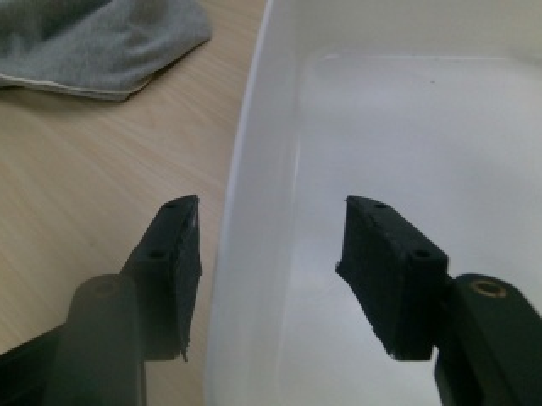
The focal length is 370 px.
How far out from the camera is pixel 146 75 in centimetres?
27.2

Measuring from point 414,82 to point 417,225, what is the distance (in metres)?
0.112

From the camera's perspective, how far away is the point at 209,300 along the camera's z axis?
201 millimetres

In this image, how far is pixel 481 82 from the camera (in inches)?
10.37

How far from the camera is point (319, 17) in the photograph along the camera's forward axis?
27.3 cm

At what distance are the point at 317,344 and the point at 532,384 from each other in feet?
0.480

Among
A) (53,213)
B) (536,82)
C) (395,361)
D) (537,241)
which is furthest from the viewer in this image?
(536,82)

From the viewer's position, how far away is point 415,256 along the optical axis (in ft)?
0.240

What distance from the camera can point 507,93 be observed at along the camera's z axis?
257mm

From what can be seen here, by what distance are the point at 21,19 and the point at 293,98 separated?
8.59 inches

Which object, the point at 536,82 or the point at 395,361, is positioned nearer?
the point at 395,361

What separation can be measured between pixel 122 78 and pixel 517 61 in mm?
281

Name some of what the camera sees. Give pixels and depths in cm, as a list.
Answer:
- cloth (77, 39): 25.5 cm

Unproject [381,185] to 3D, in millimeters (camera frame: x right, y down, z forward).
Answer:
(67, -11, 229)

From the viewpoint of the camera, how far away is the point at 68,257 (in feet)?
0.708

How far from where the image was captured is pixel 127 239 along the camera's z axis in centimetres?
22.0

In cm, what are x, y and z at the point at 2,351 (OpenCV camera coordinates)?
(-14.9, 8.3, 19.1)
